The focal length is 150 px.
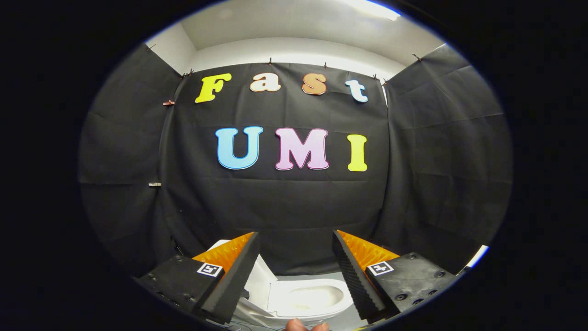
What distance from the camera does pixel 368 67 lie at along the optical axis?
1116mm

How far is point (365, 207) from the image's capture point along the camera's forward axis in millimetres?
1061

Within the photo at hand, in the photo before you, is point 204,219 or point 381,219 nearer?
point 204,219

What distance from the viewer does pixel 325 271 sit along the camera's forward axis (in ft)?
3.373

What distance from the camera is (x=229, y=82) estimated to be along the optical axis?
922 millimetres

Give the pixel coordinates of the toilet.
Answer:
(308, 299)

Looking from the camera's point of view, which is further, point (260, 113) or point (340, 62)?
point (340, 62)

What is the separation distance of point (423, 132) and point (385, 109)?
481 mm

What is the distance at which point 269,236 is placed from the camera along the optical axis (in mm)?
931

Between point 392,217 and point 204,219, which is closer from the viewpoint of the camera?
point 204,219

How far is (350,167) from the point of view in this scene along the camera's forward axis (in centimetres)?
104.1

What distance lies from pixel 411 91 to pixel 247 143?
4.392ft

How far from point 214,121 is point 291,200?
84.1 cm

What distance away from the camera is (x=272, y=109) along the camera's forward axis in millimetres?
975

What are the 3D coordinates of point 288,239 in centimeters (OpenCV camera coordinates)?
(-6.2, 54.5, 95.4)

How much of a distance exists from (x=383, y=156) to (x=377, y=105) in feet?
1.725

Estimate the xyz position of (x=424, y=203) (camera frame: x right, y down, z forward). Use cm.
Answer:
(86.8, 25.2, 73.0)

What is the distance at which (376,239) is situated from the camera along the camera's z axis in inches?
42.51
